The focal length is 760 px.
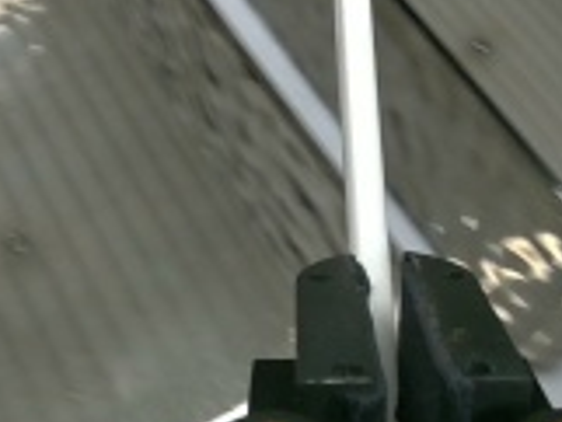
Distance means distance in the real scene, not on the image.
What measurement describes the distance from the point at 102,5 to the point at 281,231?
13.8 cm

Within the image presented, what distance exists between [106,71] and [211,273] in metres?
0.098

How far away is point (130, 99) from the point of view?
295 mm

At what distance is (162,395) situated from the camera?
0.768ft

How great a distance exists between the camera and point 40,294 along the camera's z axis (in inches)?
9.87

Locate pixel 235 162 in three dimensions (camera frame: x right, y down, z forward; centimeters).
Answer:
(-1.5, -1.6, 25.8)

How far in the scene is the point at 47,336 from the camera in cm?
24.3

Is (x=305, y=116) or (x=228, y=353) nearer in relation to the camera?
(x=228, y=353)

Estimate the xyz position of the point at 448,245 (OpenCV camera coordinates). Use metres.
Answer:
(0.057, 0.012, 0.257)

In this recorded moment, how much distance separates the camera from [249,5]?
1.074 feet

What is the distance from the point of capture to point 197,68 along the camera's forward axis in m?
0.252

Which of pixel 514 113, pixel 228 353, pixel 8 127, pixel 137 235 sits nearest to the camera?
pixel 228 353

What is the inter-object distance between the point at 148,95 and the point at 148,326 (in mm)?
96

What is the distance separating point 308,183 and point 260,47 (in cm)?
12.9

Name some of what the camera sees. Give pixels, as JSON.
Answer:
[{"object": "white straw", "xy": [361, 123]}]

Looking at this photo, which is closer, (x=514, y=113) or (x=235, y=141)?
(x=235, y=141)

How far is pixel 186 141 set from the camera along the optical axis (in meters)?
0.286

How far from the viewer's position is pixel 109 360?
0.240 meters
